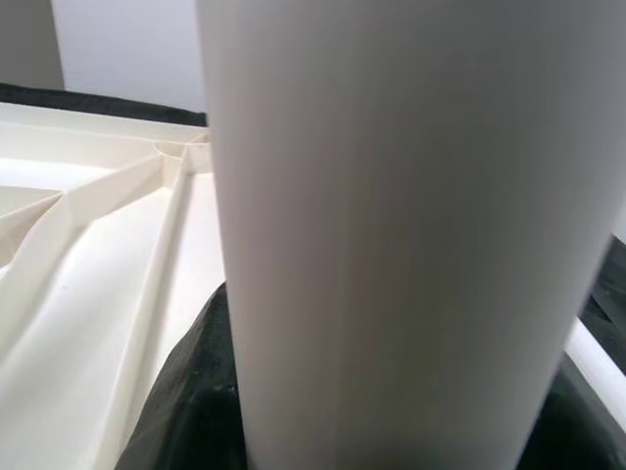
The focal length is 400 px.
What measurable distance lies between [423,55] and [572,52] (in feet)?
0.050

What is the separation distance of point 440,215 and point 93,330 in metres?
0.214

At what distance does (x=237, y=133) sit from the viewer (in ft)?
0.170

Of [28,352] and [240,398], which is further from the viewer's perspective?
[28,352]

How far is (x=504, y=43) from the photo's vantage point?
40 mm

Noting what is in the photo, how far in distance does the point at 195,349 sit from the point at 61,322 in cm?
18.7

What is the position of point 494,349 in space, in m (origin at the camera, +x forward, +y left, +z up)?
(0.054, -0.025, -0.016)

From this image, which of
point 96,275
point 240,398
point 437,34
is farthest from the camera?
point 96,275

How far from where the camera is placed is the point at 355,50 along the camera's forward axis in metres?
0.041

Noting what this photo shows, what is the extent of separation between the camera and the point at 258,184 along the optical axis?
5.1 centimetres

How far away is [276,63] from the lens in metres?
0.045

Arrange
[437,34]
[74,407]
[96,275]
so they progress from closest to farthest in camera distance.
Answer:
1. [437,34]
2. [74,407]
3. [96,275]

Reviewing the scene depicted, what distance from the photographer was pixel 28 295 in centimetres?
21.9

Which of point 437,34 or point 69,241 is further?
point 69,241

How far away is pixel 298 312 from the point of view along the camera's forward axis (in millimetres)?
54

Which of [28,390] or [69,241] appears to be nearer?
[28,390]

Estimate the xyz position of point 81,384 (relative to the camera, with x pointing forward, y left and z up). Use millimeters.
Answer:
(177, 106, -70)

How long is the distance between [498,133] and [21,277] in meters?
0.267

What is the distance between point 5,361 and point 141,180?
0.179 meters

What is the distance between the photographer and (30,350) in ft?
0.623

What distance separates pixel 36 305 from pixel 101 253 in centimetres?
5.6

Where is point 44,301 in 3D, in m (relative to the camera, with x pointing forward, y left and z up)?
(0.219, 0.151, -0.039)

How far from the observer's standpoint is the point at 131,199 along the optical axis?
0.324 meters
